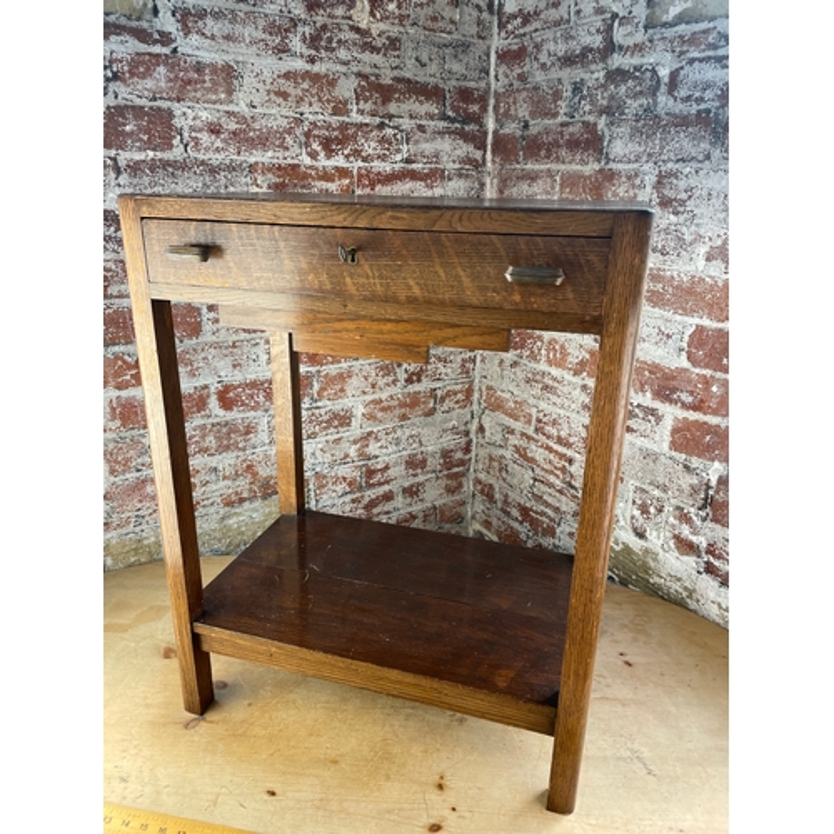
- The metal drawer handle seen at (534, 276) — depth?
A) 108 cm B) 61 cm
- A
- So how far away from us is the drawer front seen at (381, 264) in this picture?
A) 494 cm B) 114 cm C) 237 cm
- B
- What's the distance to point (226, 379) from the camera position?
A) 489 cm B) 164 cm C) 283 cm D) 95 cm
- B
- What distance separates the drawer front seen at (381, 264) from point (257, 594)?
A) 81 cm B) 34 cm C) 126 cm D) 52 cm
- D
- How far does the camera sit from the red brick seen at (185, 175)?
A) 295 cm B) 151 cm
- B
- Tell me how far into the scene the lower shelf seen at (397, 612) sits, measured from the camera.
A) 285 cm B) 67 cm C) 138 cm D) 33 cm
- C
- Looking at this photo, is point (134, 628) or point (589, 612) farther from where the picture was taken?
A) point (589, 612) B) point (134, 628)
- B
